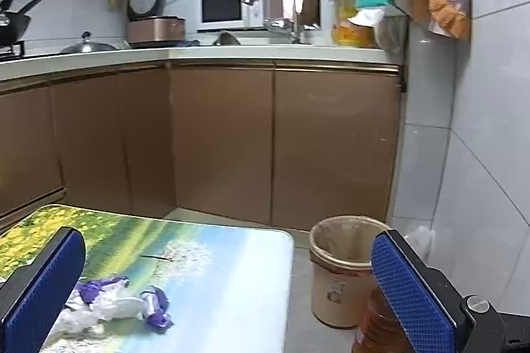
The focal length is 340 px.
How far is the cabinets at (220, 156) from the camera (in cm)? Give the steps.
True span ≈ 60.9 cm
Endpoints: (220, 214), (221, 70)
Span in pixels = √((221 - 220)² + (214 - 70)²) = 144 px
Depth = focal length · true span / span in pixels = 340 · 60.9 / 144 = 143.8 cm
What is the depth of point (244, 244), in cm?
58.6
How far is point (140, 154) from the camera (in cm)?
125.4
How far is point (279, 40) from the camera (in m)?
1.655
